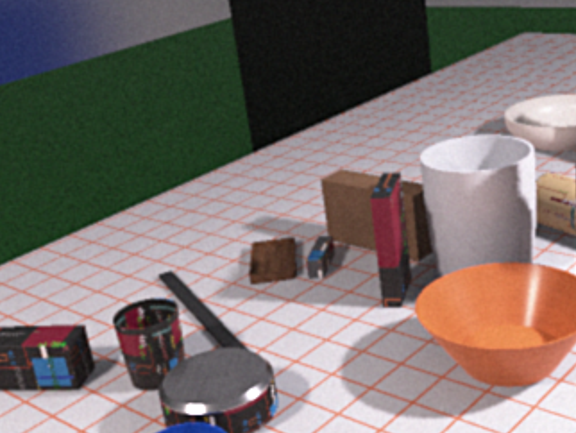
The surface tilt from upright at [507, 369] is 33 degrees.
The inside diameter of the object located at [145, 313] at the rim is 0.050 meters.
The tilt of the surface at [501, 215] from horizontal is 88 degrees.
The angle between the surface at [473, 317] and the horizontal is 57 degrees.
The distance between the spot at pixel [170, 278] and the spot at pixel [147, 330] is 0.211 meters.
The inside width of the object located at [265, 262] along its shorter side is 0.043 meters.
